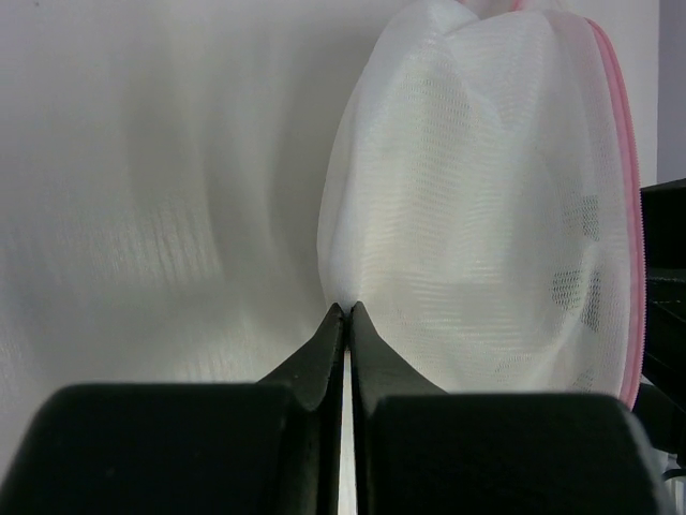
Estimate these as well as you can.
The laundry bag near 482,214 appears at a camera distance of 7.9 inches.
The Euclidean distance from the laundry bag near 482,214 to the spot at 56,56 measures 6.8 inches.
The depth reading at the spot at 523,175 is 7.9 inches.
